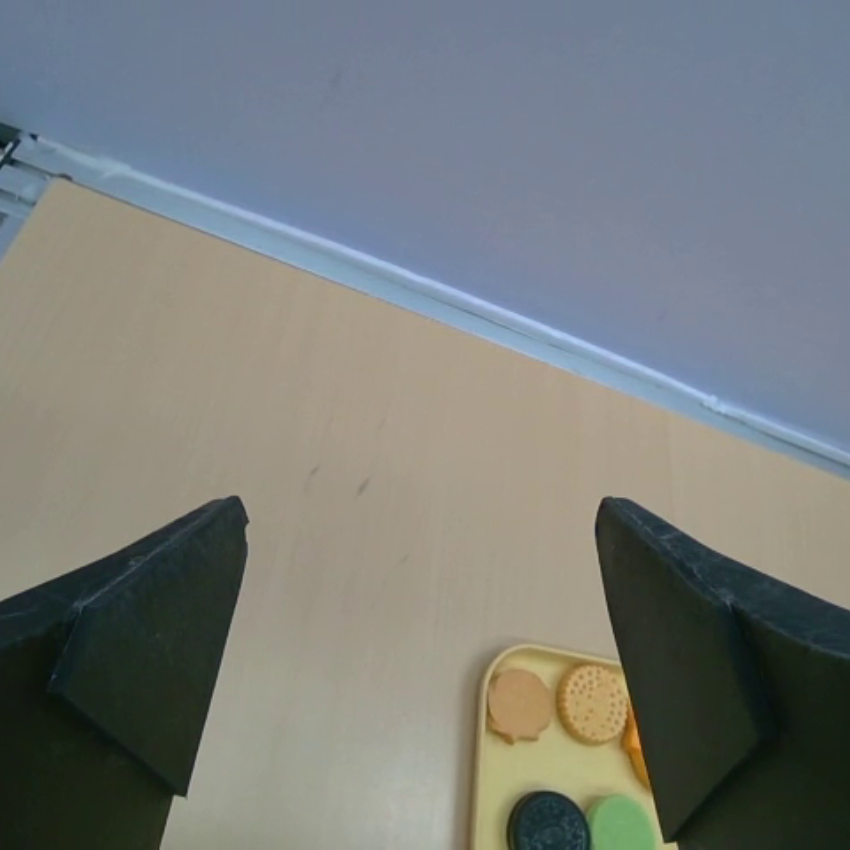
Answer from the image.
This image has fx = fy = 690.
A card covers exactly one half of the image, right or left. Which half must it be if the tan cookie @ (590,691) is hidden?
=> Right.
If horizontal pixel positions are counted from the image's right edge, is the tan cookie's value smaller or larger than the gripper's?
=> Smaller.
